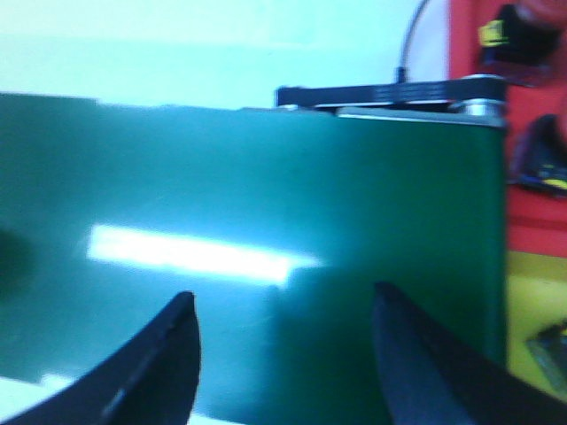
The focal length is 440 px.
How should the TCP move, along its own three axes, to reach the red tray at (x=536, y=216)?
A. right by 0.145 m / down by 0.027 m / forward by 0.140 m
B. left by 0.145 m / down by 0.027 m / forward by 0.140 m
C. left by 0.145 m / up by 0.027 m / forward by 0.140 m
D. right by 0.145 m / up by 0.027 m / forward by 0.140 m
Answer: A. right by 0.145 m / down by 0.027 m / forward by 0.140 m
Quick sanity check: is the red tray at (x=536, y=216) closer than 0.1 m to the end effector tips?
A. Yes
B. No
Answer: B. No
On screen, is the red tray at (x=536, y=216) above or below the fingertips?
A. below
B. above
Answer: B. above
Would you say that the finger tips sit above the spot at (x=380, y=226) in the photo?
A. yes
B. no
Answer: B. no
